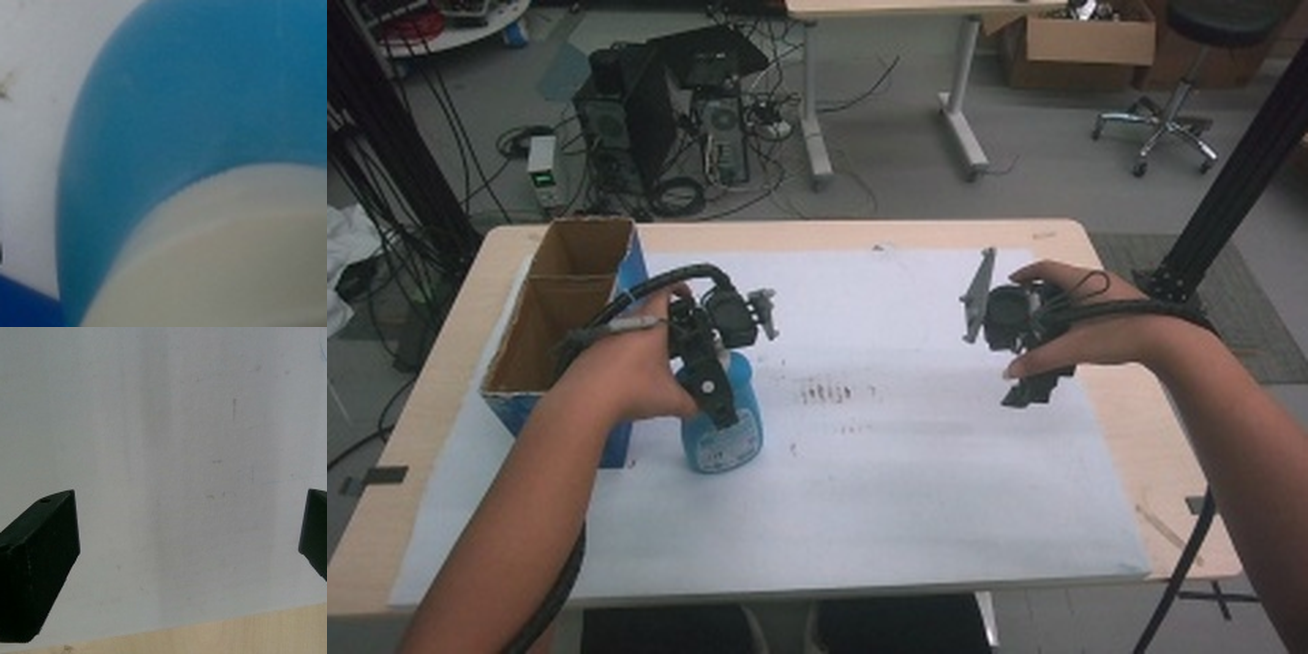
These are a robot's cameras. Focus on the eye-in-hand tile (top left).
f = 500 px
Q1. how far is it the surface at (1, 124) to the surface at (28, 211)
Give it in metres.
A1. I get 0.043 m.

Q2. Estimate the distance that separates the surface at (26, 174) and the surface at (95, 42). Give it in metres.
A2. Approximately 0.069 m.

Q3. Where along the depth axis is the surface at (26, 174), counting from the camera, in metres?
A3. Around 0.232 m.

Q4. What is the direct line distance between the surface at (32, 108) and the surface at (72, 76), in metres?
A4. Close to 0.023 m.

